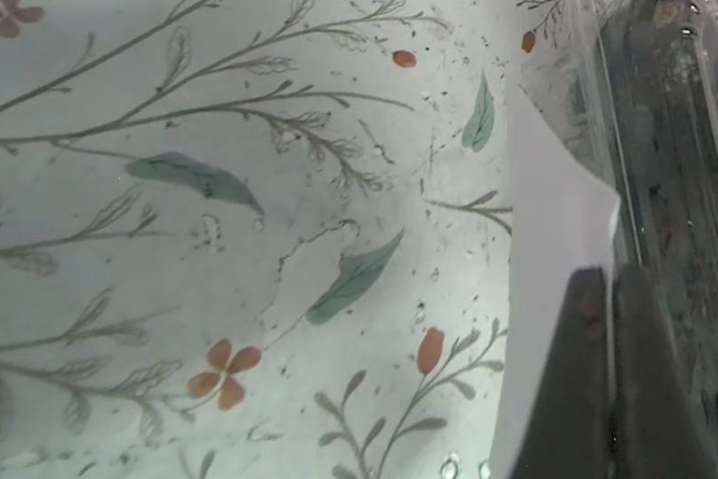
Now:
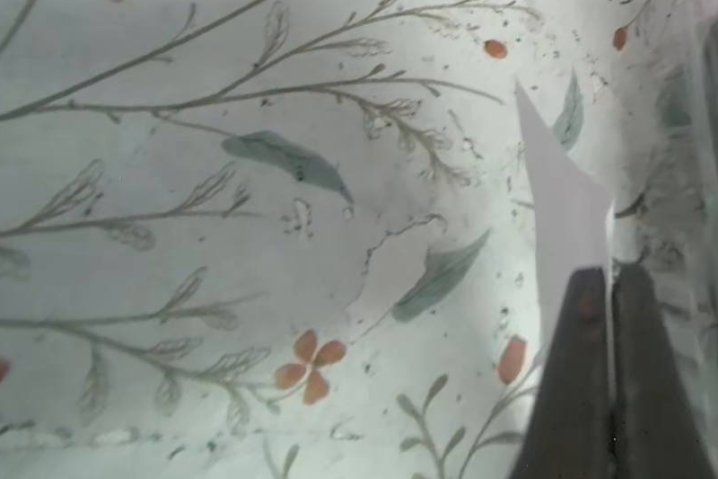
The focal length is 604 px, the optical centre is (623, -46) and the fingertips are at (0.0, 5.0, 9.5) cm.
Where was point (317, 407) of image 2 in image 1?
[233, 412]
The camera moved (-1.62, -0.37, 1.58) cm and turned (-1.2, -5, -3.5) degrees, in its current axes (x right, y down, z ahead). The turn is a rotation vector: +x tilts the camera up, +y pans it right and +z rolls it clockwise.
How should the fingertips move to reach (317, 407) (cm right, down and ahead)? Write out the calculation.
In image 1: (233, 412)
Lens distortion: small
Corrected for the turn = (233, 412) rotated by (1.2, 5, 3.5) degrees = (284, 348)
Parallax in y = 348 − 407 = -59 px
Pixels from centre = 348 − (-46) = 394 px
Depth = (focal length × move down − pixels from centre × move ahead) ÷ parallax = (604 × (-0.37) − 394 × 1.58) ÷ (-59) = (-223.48 − 622.52) ÷ (-59) = -846 ÷ (-59) = 14.3 cm
Right of the camera ≈ -7.2 cm
Down from the camera ≈ 10.1 cm
From the fingertips = (right, down, depth) − fingertips = (-7.2, 10.1, 14.3) − (0.0, 5.0, 9.5) = (-7.2, 5.1, 4.8) cm
Between the fingers? no
